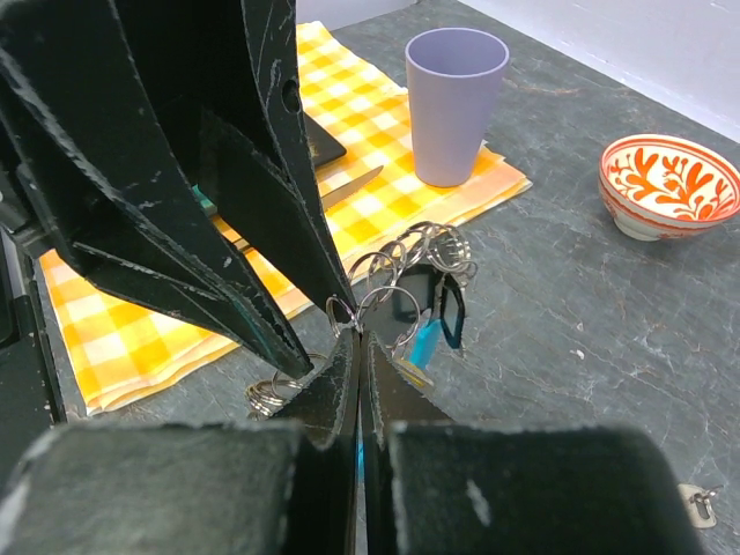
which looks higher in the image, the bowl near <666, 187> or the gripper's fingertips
In the image, the bowl near <666, 187> appears higher than the gripper's fingertips.

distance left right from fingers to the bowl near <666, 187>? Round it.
29 cm to the right to line up with the bowl near <666, 187>.

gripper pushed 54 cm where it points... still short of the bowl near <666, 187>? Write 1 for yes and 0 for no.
0

